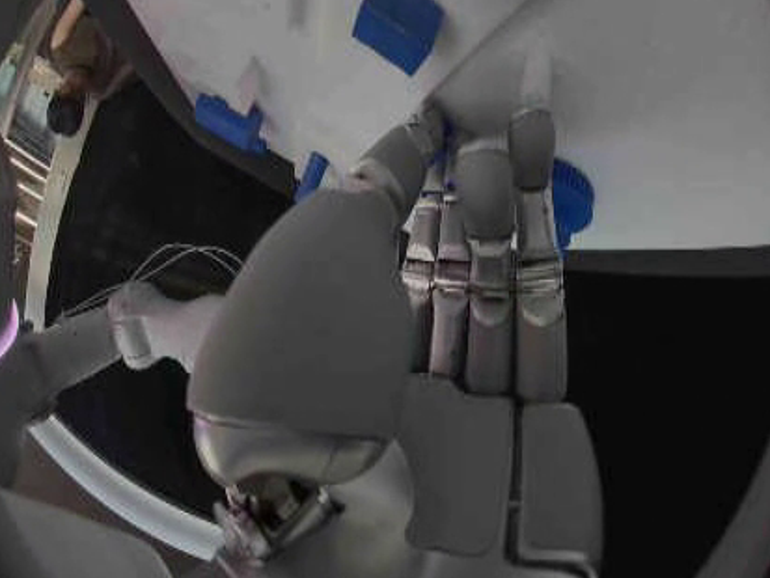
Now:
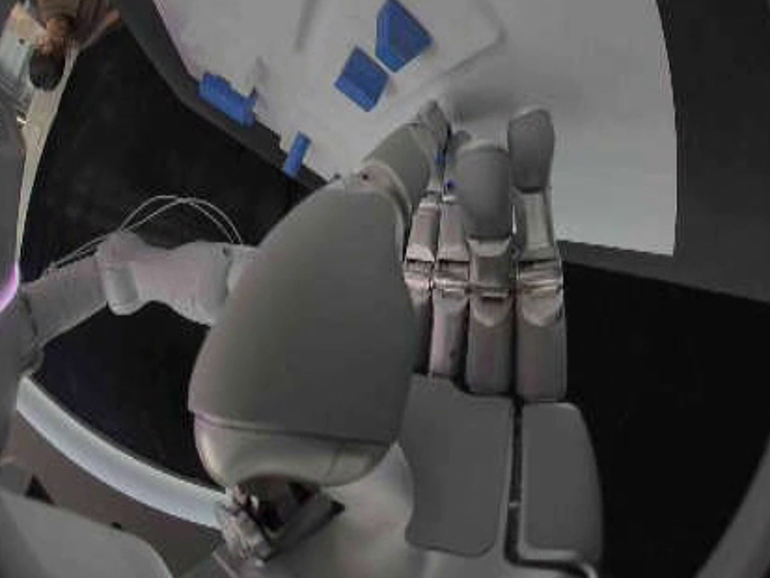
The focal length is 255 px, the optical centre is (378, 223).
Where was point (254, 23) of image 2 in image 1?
out of view
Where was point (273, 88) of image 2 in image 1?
[278, 99]
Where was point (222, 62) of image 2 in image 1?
[216, 74]
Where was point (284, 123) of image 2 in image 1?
[297, 146]
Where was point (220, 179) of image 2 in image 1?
[243, 223]
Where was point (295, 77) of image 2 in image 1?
[301, 72]
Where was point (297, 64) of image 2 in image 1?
[301, 49]
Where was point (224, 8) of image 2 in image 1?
out of view
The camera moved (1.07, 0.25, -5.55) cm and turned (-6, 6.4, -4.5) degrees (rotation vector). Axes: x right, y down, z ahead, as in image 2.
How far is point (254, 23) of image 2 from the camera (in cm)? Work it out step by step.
In image 1: out of view, so can't triangulate
Depth ≈ 12.4 cm
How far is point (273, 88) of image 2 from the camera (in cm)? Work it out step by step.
In image 1: (278, 99)
Lens distortion: too large to triangulate
Depth ≈ 20.7 cm
